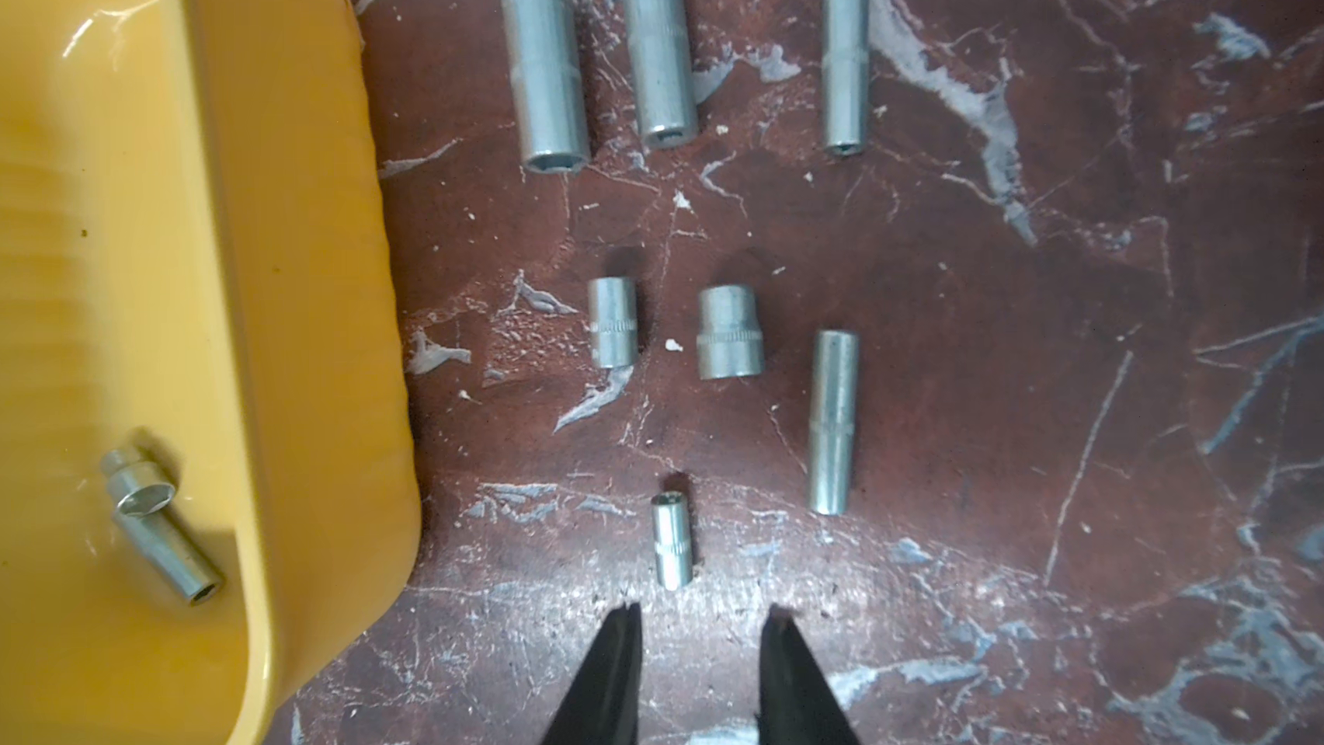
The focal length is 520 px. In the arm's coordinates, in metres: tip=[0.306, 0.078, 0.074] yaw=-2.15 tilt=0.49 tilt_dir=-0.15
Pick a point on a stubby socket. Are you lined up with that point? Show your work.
Stubby socket: pixel (141, 482)
Going straight down, the gripper lands at: (744, 513)
Offset right in the picture: about -0.226 m
Offset up in the picture: about -0.003 m
Picture right, in the arm's axes = (cos(yaw), sin(yaw)) = (cos(-2.15), sin(-2.15)) = (-0.547, -0.837)
Picture up, in the arm's axes = (-sin(yaw), cos(yaw)) = (0.837, -0.547)
Move = offset right * picture right + offset up * picture up = -0.226 * (-0.547, -0.837) + (-0.003) * (0.837, -0.547) = (0.121, 0.191) m
New position = tip + move = (0.306, 0.078) + (0.121, 0.191) = (0.427, 0.269) m
Distance to move = sqrt(0.121^2 + 0.191^2) = 0.226 m
Lined up (within 0.02 m)? 0.226 >= 0.02, so no
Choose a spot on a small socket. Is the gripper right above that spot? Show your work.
Small socket: pixel (674, 544)
Going straight down, the gripper lands at: (744, 513)
Offset right in the picture: about -0.020 m
Offset up in the picture: about -0.007 m
Picture right, in the arm's axes = (cos(yaw), sin(yaw)) = (cos(-2.15), sin(-2.15)) = (-0.547, -0.837)
Picture up, in the arm's axes = (-sin(yaw), cos(yaw)) = (0.837, -0.547)
Move = offset right * picture right + offset up * picture up = -0.020 * (-0.547, -0.837) + (-0.007) * (0.837, -0.547) = (0.005, 0.021) m
New position = tip + move = (0.306, 0.078) + (0.005, 0.021) = (0.311, 0.099) m
Distance to move = sqrt(0.005^2 + 0.021^2) = 0.022 m
Lined up (within 0.02 m)? 0.022 >= 0.02, so no
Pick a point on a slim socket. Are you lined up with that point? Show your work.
Slim socket: pixel (182, 563)
Going straight down, the gripper lands at: (744, 513)
Offset right in the picture: about -0.213 m
Offset up in the picture: about -0.033 m
Picture right, in the arm's axes = (cos(yaw), sin(yaw)) = (cos(-2.15), sin(-2.15)) = (-0.547, -0.837)
Picture up, in the arm's axes = (-sin(yaw), cos(yaw)) = (0.837, -0.547)
Move = offset right * picture right + offset up * picture up = -0.213 * (-0.547, -0.837) + (-0.033) * (0.837, -0.547) = (0.089, 0.196) m
New position = tip + move = (0.306, 0.078) + (0.089, 0.196) = (0.395, 0.274) m
Distance to move = sqrt(0.089^2 + 0.196^2) = 0.215 m
Lined up (within 0.02 m)? 0.215 >= 0.02, so no
